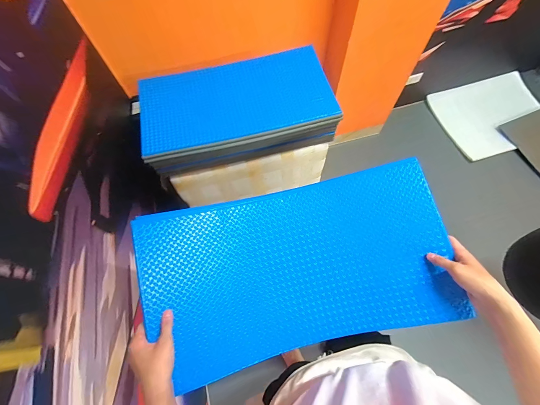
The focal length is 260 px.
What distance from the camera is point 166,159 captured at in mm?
772

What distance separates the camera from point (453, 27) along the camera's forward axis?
136.9cm

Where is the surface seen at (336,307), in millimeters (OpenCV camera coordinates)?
(141, 222, 544)

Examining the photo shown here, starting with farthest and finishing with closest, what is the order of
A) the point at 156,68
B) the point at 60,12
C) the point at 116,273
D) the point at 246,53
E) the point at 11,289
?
1. the point at 246,53
2. the point at 156,68
3. the point at 60,12
4. the point at 116,273
5. the point at 11,289

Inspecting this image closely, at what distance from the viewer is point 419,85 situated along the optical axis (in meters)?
1.787

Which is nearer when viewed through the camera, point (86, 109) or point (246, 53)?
point (86, 109)

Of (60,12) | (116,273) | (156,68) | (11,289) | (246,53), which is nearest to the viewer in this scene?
(11,289)

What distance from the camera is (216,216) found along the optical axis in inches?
21.94

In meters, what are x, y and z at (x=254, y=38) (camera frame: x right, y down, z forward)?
(-0.075, -0.806, 1.260)

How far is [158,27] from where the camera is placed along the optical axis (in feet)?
3.679

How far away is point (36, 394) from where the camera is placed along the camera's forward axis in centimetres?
43.1

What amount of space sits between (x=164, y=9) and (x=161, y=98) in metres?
0.559

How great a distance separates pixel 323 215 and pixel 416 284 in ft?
0.738

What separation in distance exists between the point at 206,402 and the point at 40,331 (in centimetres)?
94.2

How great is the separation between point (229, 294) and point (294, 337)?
161 mm

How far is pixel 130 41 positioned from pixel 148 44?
71 mm

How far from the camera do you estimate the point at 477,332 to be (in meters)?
0.591

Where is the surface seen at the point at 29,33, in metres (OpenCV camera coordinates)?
(-0.625, -0.438, 0.667)

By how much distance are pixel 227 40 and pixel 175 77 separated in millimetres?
527

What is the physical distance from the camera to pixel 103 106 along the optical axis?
3.097 feet

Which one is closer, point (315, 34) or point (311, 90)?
point (311, 90)

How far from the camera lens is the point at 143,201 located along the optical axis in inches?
41.23

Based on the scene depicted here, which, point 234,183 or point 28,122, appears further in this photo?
point 234,183
